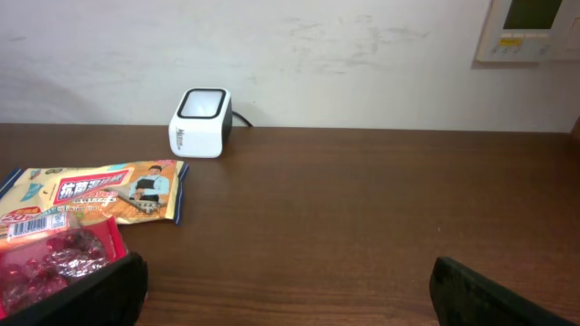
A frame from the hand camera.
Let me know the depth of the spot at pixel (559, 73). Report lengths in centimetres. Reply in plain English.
The distance between the lens and the spot at pixel (559, 73) is 56.7 cm.

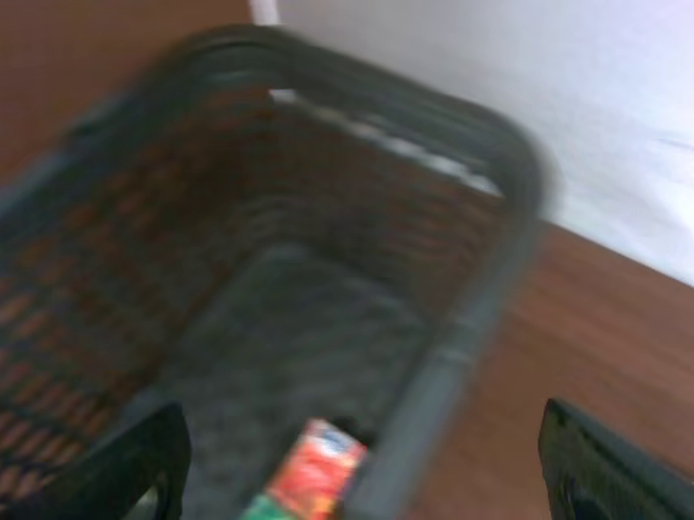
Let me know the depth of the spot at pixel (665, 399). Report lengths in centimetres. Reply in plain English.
The distance between the lens and the spot at pixel (665, 399) is 48.0 cm.

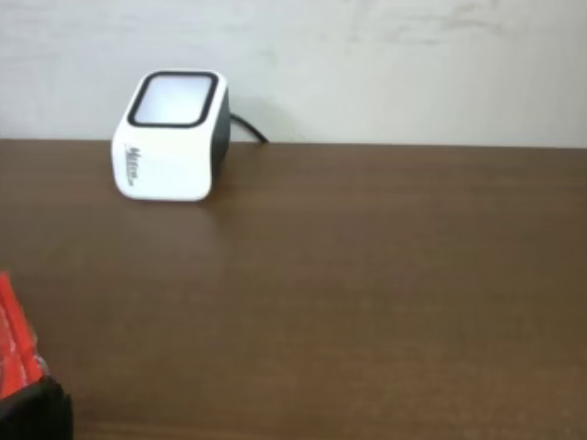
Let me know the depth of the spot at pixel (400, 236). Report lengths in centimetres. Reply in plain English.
The distance between the lens and the spot at pixel (400, 236) is 45.8 cm.

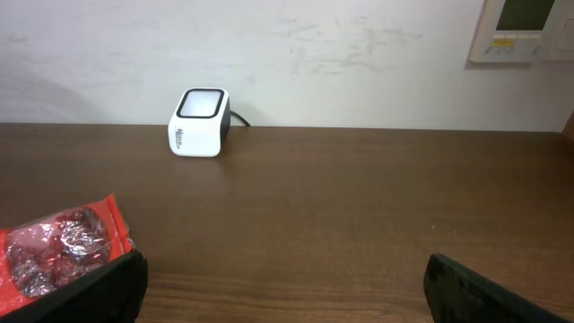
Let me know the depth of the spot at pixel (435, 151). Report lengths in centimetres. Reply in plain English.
The distance between the lens and the spot at pixel (435, 151) is 53.8 cm.

